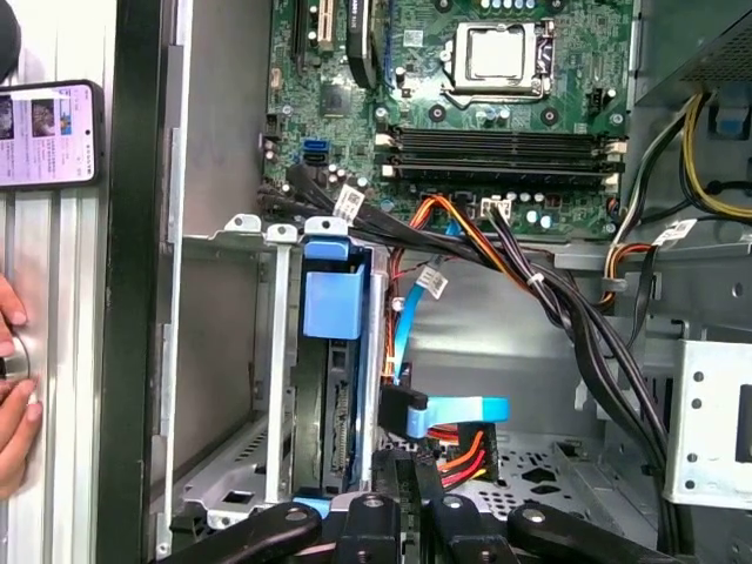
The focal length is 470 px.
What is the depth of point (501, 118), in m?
0.31
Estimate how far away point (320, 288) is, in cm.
18.6
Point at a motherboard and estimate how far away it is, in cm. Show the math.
Location: (478, 102)
Edges: (268, 104), (626, 121)
Span in pixels = √((626 - 268)² + (121 - 104)²) = 358 px
True span ≈ 24.1 cm
Depth = focal length × true span / span in pixels = 470 × 24.1 / 358 = 31.6 cm
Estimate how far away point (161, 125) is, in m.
0.17
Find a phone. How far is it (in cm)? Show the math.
Location: (51, 120)
Edges: (51, 82), (51, 187)
Span in pixels = 187 - 82 = 105 px
True span ≈ 7.8 cm
Depth = focal length × true span / span in pixels = 470 × 7.8 / 105 = 34.9 cm
